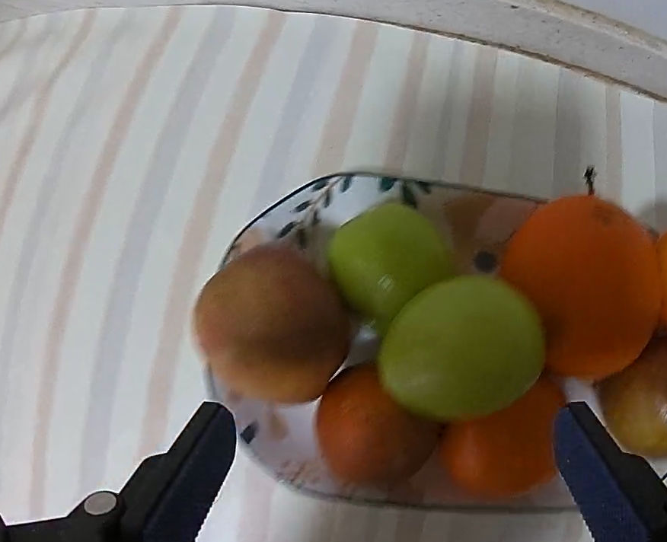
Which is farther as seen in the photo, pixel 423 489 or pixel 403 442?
pixel 423 489

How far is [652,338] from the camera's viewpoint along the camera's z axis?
0.589 feet

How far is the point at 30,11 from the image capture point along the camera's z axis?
11.66 inches

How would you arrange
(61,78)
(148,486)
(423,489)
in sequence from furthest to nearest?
(61,78) > (423,489) > (148,486)

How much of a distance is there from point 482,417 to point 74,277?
237 millimetres

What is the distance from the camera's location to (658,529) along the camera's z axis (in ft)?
0.186

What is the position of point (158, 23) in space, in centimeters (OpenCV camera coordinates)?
(-13.2, -17.7, 28.9)

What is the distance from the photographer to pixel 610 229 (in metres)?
0.166

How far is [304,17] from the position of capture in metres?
0.283

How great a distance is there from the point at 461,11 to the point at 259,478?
0.974ft

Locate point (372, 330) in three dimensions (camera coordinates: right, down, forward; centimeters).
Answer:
(1.7, 2.5, 19.8)

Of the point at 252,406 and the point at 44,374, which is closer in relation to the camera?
the point at 252,406

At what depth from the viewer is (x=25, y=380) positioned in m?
0.241

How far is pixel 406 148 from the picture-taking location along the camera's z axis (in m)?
0.260

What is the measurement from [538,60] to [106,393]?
1.119 ft

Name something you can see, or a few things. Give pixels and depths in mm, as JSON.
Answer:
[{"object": "plate", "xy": [282, 470], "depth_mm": 200}, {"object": "apple", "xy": [659, 398], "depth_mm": 165}, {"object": "kiwi", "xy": [271, 322], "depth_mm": 167}, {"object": "striped mat", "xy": [100, 189], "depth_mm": 263}, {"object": "big orange", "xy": [583, 288], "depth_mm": 163}]

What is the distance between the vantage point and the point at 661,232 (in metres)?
0.242

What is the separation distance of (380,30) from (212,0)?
122 millimetres
